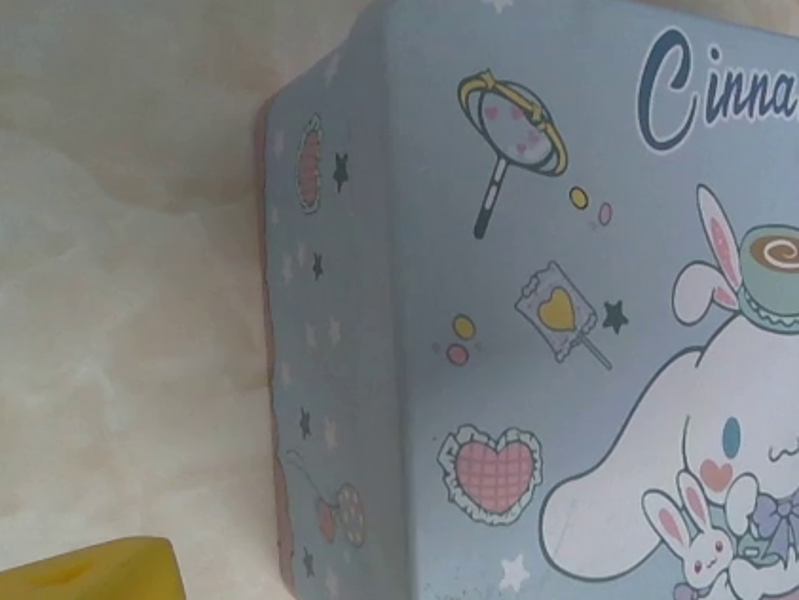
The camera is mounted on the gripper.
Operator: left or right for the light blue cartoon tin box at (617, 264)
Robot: right
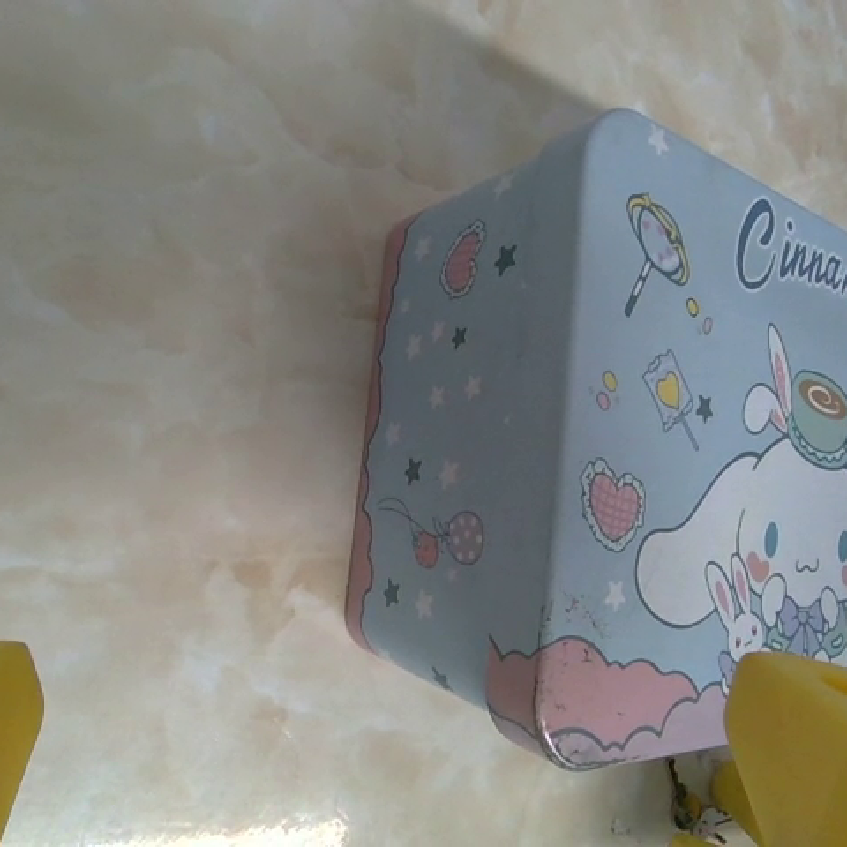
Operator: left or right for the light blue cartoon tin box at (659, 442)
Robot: right
